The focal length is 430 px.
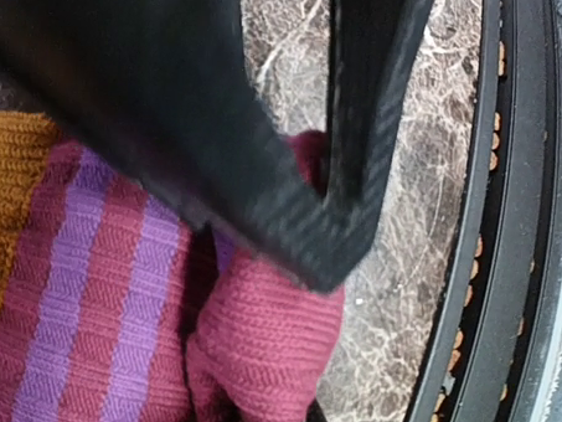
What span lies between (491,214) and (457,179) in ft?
0.07

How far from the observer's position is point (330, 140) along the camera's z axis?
62 mm

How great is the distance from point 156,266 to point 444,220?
91 millimetres

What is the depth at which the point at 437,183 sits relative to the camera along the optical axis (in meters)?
0.13

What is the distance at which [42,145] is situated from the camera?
3.68 inches

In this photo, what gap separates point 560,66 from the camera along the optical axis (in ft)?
0.55

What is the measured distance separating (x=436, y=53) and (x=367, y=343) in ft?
0.34

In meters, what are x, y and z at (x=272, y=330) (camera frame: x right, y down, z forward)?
(-0.002, 0.022, 0.077)

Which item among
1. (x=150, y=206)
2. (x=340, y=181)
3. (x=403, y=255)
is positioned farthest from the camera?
(x=403, y=255)

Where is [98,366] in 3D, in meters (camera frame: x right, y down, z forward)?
(-0.039, 0.034, 0.083)

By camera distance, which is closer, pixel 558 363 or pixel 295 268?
pixel 295 268

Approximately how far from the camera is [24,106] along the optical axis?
0.10 m

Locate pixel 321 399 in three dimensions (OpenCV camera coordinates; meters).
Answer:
(0.012, 0.053, 0.113)

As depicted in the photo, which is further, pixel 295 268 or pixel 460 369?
pixel 460 369

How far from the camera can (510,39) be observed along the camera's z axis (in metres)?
0.16

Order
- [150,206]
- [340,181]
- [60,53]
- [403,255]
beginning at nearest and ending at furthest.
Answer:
[60,53], [340,181], [150,206], [403,255]

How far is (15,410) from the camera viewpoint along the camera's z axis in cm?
7.1

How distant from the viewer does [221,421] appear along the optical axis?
87mm

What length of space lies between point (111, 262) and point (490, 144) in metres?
0.13

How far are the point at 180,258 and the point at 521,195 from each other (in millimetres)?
125

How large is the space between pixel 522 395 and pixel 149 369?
13.2cm

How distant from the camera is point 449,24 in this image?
0.486ft

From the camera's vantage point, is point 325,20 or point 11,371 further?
point 325,20
